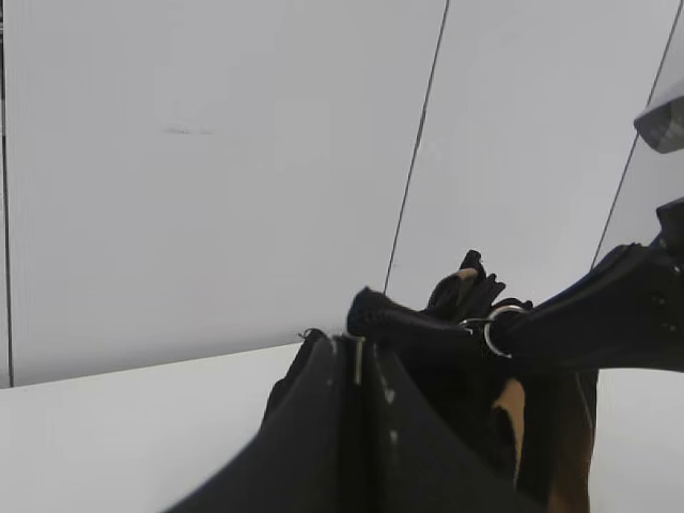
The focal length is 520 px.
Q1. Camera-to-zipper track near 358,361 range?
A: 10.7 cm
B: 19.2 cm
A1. A

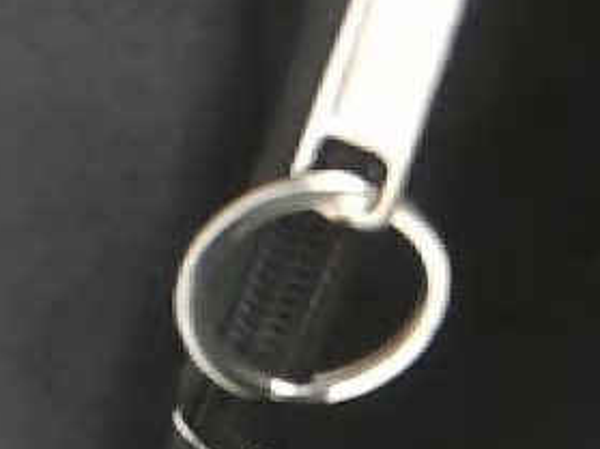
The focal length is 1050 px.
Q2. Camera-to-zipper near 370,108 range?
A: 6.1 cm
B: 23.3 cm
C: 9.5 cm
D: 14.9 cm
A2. C

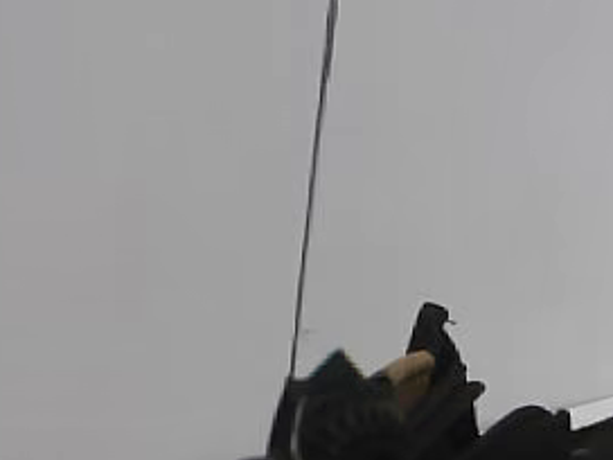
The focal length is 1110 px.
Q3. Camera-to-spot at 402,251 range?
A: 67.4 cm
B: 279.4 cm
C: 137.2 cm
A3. A

